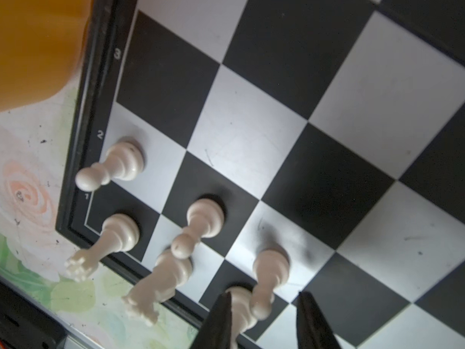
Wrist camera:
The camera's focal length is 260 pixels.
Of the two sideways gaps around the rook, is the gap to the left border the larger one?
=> no
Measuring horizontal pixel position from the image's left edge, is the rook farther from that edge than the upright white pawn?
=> no
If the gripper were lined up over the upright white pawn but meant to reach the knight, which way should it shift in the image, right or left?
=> left
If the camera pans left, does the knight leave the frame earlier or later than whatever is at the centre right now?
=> later
